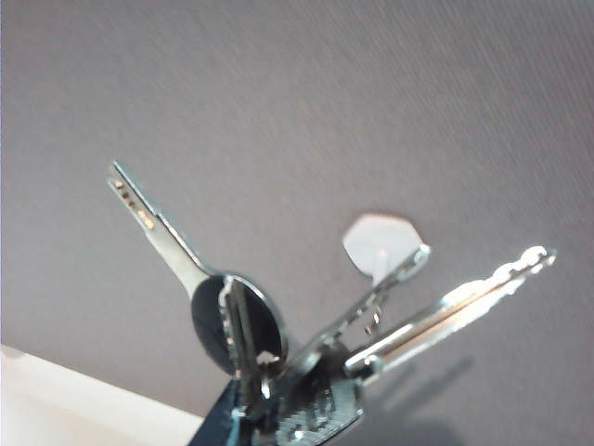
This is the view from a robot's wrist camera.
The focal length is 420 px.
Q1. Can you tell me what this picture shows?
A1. A bunch of keys, one with a black head, is seen close up in front of a plain grey surface with a small white hexagonal piece on it.

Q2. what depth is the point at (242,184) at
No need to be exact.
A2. approx. 17 cm

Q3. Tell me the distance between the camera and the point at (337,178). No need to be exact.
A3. approx. 15 cm

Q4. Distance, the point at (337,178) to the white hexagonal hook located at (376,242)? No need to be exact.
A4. approx. 3 cm

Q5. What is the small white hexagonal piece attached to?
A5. The grey surface

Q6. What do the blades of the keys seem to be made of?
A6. They seem to be made of shiny, silver-coloured metal.

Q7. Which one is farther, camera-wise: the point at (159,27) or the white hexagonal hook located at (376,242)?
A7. the white hexagonal hook located at (376,242)

